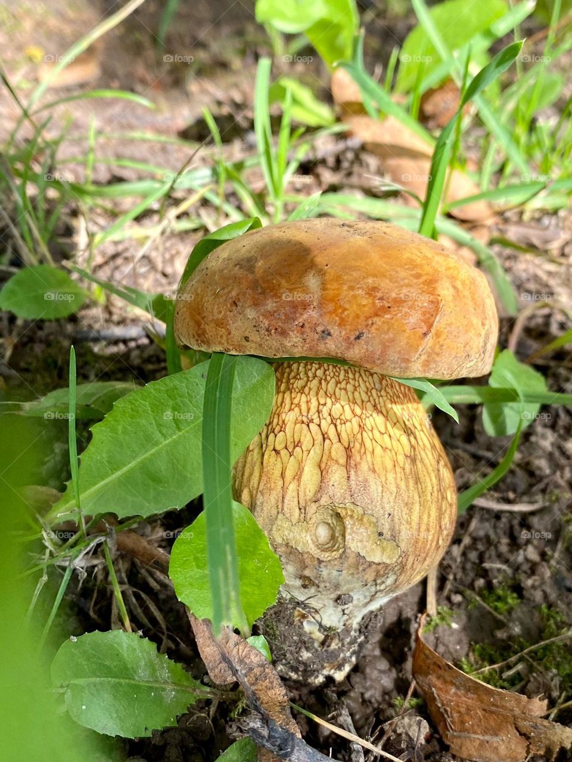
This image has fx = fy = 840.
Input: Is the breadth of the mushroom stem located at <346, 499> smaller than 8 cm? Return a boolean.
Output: true
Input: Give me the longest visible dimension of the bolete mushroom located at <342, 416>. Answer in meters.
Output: 0.111 m
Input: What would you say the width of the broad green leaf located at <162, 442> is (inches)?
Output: 1.2 in
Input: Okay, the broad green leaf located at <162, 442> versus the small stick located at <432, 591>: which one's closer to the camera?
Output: the broad green leaf
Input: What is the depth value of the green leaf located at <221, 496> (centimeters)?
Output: 17.0 cm
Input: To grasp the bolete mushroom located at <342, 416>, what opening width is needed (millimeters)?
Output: 77 mm
